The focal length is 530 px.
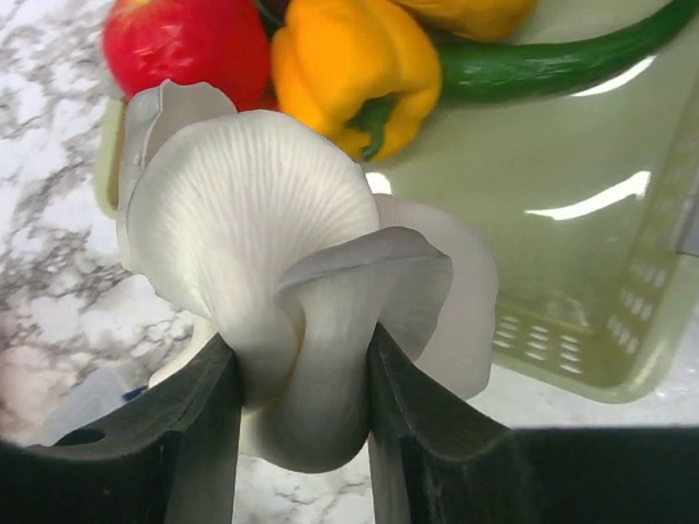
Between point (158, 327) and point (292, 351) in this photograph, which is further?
point (158, 327)

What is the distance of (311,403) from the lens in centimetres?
12.5

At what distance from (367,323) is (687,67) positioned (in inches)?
9.23

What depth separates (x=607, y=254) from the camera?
278mm

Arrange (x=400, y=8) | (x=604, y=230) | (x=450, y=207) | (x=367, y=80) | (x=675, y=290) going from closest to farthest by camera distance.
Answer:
1. (x=675, y=290)
2. (x=367, y=80)
3. (x=400, y=8)
4. (x=604, y=230)
5. (x=450, y=207)

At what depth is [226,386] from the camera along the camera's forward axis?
104 mm

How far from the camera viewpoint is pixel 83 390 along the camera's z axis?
36.7 cm

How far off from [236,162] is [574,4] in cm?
23.3

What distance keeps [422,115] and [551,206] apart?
8.8 cm

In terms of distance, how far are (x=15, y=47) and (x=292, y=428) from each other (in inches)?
17.69

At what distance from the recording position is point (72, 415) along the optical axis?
370 millimetres

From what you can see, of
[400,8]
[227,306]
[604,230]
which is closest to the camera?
[227,306]

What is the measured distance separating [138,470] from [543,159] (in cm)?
27.3

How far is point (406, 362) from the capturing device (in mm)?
110

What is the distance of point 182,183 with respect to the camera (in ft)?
0.405

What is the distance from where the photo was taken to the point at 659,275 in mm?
213

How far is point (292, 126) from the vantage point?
0.127 m

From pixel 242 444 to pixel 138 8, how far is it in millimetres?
197

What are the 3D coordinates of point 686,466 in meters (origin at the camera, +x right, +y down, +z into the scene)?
(0.020, 0.012, 0.032)

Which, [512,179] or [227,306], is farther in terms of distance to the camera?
[512,179]

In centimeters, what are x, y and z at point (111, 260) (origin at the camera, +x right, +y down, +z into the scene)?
(-18.6, -0.1, 40.0)

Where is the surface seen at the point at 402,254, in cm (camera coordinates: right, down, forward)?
(1.3, -0.2, 13.1)

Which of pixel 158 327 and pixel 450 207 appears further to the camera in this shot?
pixel 158 327
